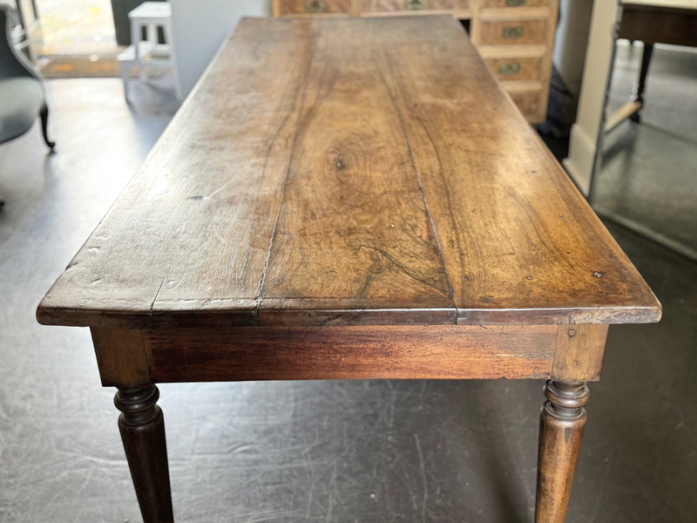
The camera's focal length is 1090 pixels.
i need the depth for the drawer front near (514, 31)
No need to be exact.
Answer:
Roughly 396 cm from the viewpoint.
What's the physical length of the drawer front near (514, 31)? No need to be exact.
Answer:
It measures roughly 25 cm.
